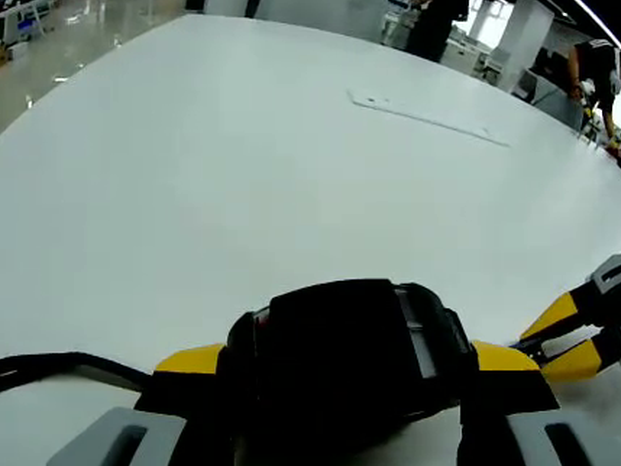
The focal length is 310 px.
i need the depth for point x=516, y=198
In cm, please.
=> From the lens, point x=516, y=198 is about 32.9 cm away.
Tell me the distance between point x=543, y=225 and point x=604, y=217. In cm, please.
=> The vector from point x=543, y=225 to point x=604, y=217 has a length of 28.6 cm.
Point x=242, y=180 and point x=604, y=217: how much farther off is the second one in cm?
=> Depth-wise, point x=604, y=217 exceeds point x=242, y=180 by 14.3 cm.
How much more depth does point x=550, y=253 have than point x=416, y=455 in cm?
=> Taking point x=416, y=455 as the reference, point x=550, y=253 is farther away by 14.2 cm.
